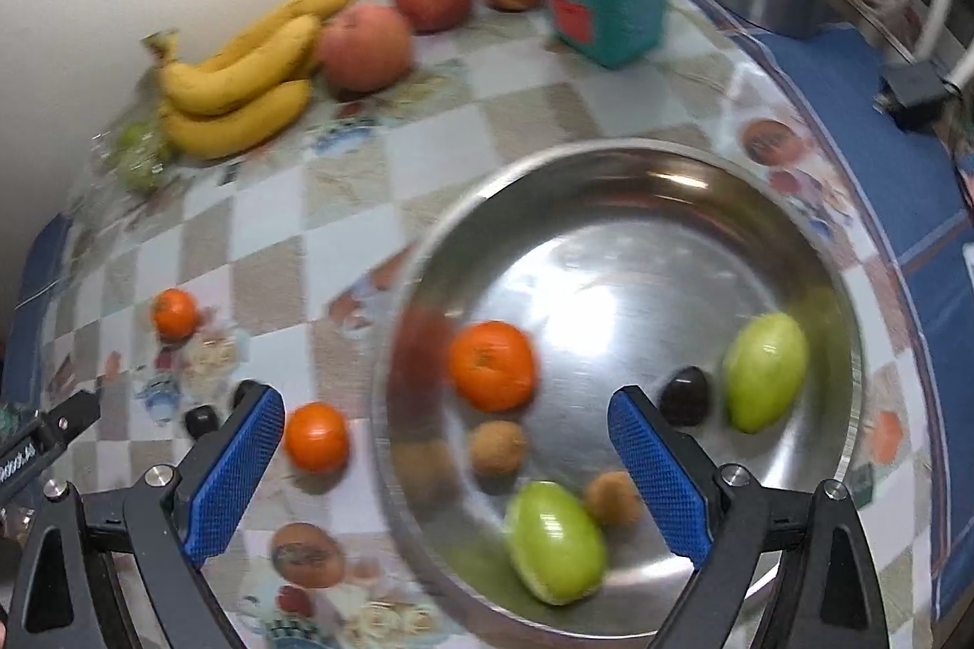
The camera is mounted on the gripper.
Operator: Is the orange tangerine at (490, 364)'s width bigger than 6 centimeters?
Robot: no
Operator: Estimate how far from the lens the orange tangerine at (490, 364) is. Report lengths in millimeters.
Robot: The depth is 165 millimeters.
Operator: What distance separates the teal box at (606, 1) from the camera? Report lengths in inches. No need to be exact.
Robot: 8 inches, roughly.
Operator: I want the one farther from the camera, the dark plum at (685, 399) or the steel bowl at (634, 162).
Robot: The steel bowl lies farther out.
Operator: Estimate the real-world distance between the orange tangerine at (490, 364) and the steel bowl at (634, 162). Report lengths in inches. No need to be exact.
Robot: Close to 5 inches.
